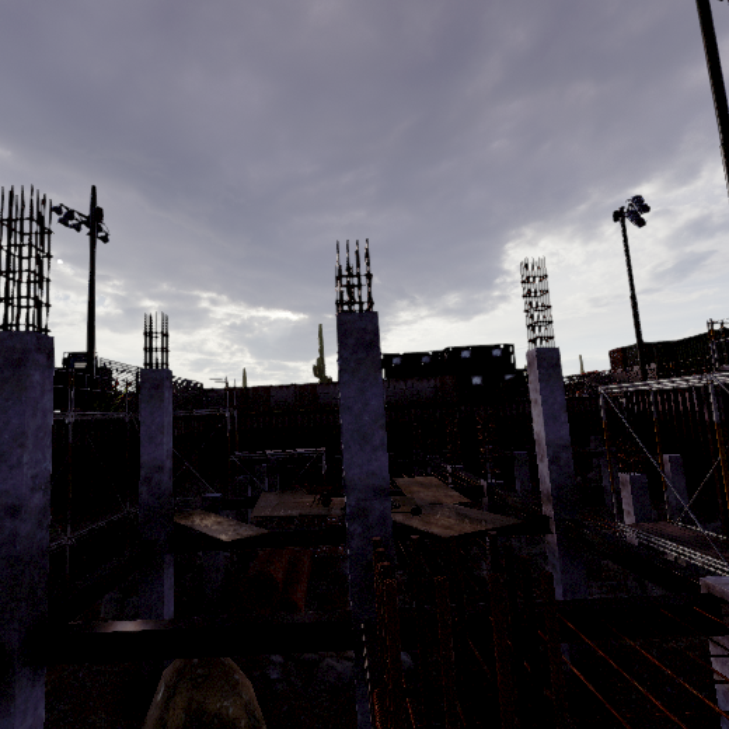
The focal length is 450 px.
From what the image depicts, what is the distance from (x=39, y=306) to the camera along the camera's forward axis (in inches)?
255

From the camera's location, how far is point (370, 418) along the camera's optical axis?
6.22m

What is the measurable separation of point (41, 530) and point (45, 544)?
0.24m

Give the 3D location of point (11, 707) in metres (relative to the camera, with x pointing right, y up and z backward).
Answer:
(-4.55, -4.42, -5.52)

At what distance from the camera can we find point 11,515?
578cm

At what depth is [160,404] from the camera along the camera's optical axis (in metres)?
10.9

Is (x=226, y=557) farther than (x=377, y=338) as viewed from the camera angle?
Yes

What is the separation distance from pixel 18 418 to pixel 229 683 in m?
5.48

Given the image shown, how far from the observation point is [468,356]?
4187 cm

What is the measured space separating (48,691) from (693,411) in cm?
2770

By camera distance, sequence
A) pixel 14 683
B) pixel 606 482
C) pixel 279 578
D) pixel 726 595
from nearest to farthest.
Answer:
pixel 14 683, pixel 726 595, pixel 279 578, pixel 606 482

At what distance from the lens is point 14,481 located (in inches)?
230

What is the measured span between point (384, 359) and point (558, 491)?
32956 mm

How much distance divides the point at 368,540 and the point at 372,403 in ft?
5.99

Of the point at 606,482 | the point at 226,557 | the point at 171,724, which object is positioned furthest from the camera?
the point at 606,482

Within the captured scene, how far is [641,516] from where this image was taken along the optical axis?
16.4 m

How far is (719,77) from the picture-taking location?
1226 cm

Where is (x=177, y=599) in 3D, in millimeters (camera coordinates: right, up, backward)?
(-6413, -8002, -14976)

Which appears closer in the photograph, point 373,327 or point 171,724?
point 373,327

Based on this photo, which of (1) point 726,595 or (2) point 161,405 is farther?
(2) point 161,405

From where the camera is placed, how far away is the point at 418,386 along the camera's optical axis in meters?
38.7

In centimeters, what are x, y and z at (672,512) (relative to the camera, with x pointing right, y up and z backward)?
(1403, -677, -2179)

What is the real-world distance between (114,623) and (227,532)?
485 centimetres
